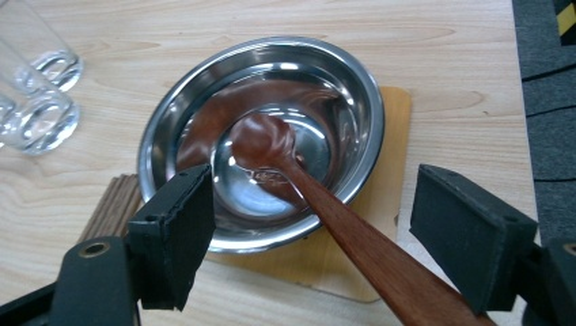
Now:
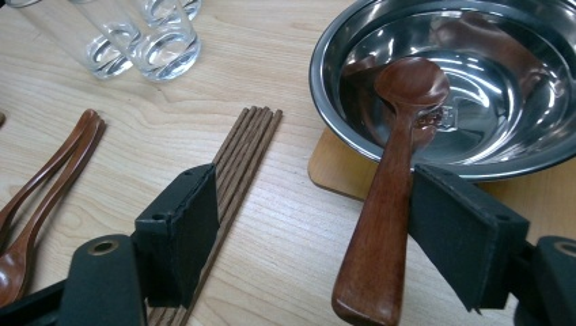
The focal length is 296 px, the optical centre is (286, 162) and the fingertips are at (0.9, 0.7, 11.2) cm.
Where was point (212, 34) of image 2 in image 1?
[92, 99]
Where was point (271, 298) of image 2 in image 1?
out of view
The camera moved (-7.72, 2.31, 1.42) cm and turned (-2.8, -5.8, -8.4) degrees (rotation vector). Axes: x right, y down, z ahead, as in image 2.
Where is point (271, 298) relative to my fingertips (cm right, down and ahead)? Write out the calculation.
Same point in image 1: out of view, so can't triangulate
Depth ≈ 15.8 cm
Right of the camera = (x - centre x) × depth / focal length = (271 - 286) × 15.8 / 296 = -0.8 cm
Down from the camera = (y - centre y) × depth / focal length = (298 - 162) × 15.8 / 296 = 7.3 cm
From the fingertips = (right, down, depth) - fingertips = (-0.8, 7.3, 15.8) - (0.9, 0.7, 11.2) = (-1.7, 6.6, 4.6) cm
Is that point where the fingertips would close? no
